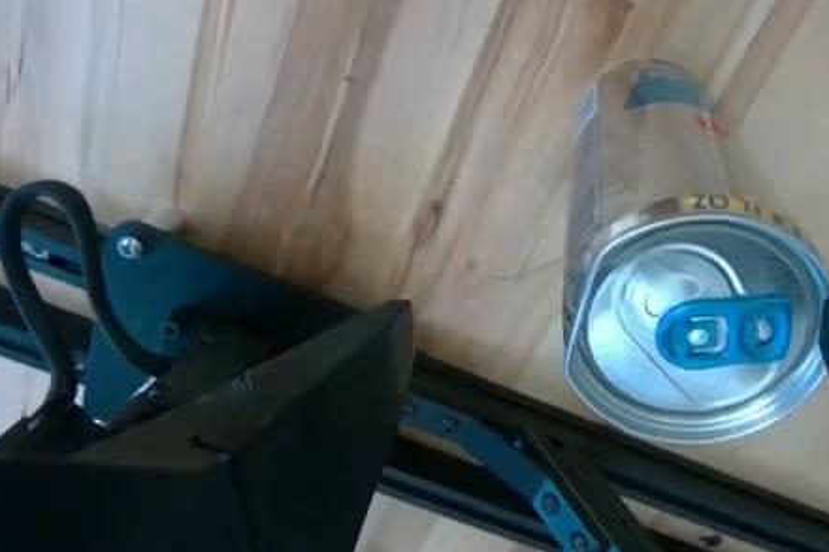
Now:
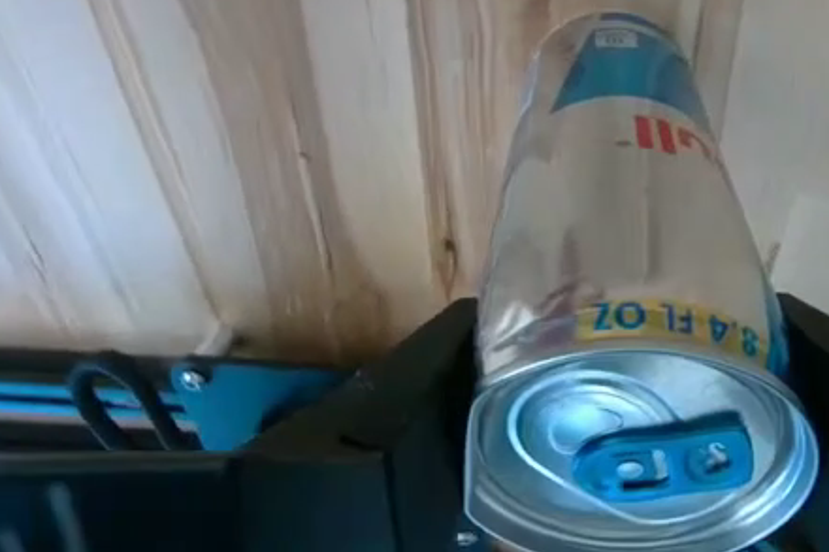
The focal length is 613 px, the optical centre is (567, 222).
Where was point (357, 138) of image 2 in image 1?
[405, 82]
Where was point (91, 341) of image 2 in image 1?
[17, 175]
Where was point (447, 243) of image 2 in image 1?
[435, 207]
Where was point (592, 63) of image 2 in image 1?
[661, 85]
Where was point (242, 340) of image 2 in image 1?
[189, 228]
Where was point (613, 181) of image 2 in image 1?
[696, 150]
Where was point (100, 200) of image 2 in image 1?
[125, 41]
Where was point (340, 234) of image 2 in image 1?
[343, 160]
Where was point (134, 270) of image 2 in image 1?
[116, 119]
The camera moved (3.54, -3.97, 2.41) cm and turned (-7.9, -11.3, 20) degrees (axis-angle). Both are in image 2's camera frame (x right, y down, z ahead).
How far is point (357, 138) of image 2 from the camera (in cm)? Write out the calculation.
Same point in image 1: (405, 82)
Lens distortion: small
Without the rotation = (405, 82) rotated by (7.9, 11.3, -20) degrees = (472, 43)
Disparity in x = 472 - 357 = 115 px
Pixels from centre = 472 - 567 = -95 px
Depth = (focal length * move right - pixels from centre * move ahead) / disparity = (613 * 3.54 - (-95) * 2.41) / 115 = (2170.02 - (-228.95)) / 115 = 2398.97 / 115 = 20.9 cm
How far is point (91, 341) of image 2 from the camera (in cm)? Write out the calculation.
Same point in image 1: (17, 175)
Lens distortion: too large to triangulate
Depth by eye: about 26.9 cm
